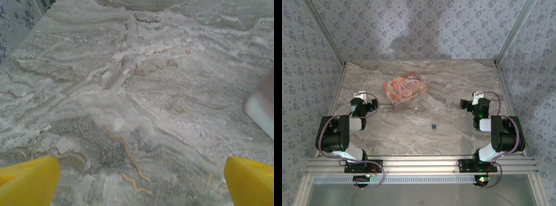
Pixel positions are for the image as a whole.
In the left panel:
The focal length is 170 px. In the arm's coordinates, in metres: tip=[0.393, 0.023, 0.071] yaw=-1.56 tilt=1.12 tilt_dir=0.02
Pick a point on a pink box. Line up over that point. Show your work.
Pink box: at (261, 107)
Going straight down, the gripper lands at: (143, 188)
Offset right in the image ≈ 0.110 m
Offset up in the image ≈ 0.062 m
Image right, in the arm's axes = (cos(yaw), sin(yaw)) = (cos(-1.56), sin(-1.56)) = (0.011, -1.000)
Image up, in the arm's axes = (-sin(yaw), cos(yaw)) = (1.000, 0.011)
Move = offset right * image right + offset up * image up = 0.110 * (0.011, -1.000) + 0.062 * (1.000, 0.011) = (0.063, -0.109) m
Goal = tip + move = (0.393, 0.023) + (0.063, -0.109) = (0.456, -0.086) m
Distance to move = sqrt(0.063^2 + (-0.109)^2) = 0.126 m
Lined up to begin with (within 0.02 m)? 0.126 >= 0.02, so no
